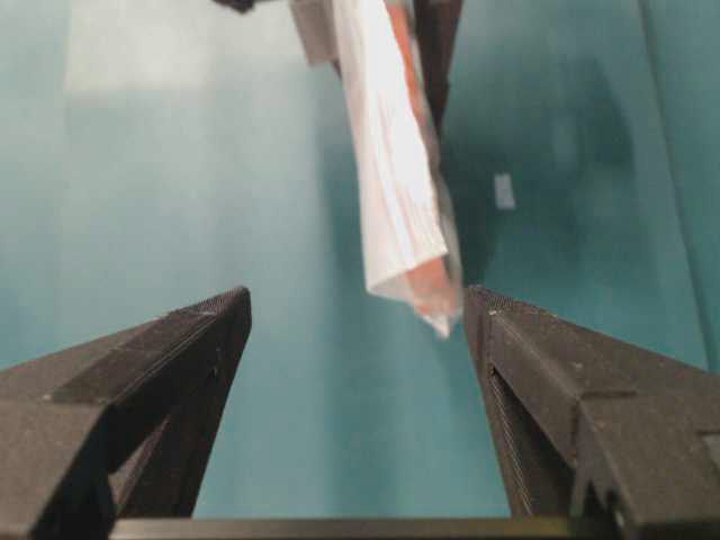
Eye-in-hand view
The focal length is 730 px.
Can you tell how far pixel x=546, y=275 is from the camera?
Approx. 378 mm
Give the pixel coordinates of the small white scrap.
x=503, y=191
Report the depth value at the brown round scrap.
Not in this picture
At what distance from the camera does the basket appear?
Not visible
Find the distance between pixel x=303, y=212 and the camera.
Approx. 407 mm
